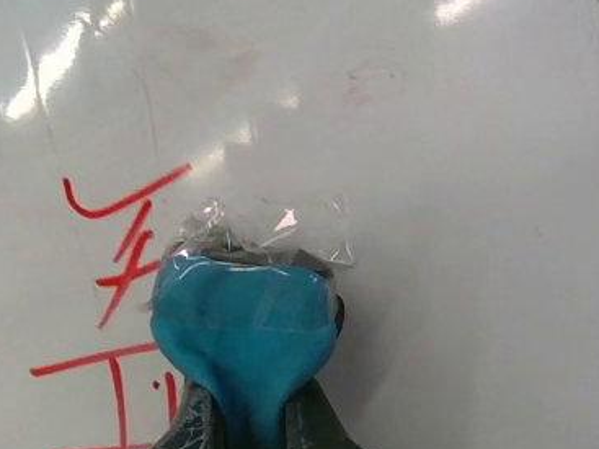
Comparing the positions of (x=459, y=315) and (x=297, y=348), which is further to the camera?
(x=459, y=315)

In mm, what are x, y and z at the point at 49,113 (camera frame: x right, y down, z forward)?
(-48, -21, 138)

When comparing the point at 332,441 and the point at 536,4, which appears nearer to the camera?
the point at 332,441

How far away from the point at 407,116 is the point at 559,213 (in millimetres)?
33

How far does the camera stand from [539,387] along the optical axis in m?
0.141

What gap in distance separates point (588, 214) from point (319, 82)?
0.181 ft

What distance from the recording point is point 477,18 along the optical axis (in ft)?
0.411

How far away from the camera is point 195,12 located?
0.428 feet

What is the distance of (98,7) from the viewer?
132 mm

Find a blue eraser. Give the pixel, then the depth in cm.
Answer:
(244, 328), 11.8 cm

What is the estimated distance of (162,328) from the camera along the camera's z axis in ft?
0.404

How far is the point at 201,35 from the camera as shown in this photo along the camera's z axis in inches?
5.17

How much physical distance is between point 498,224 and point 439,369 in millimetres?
32

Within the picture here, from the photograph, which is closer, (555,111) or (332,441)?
(332,441)

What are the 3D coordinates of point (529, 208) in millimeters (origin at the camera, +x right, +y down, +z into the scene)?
(43, -3, 132)

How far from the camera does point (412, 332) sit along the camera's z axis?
141 mm

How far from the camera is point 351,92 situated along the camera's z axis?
13.1 centimetres
